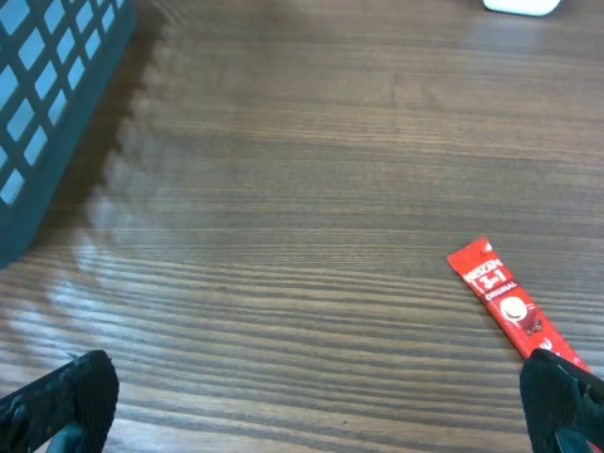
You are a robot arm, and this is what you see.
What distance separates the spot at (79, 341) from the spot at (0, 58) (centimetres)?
Just about 16.4 centimeters.

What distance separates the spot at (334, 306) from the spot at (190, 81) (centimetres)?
Just about 25.2 centimeters.

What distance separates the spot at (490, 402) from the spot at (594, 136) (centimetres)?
Just about 27.6 centimeters.

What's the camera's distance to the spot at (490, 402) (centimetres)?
Its depth is about 24.0 centimeters.

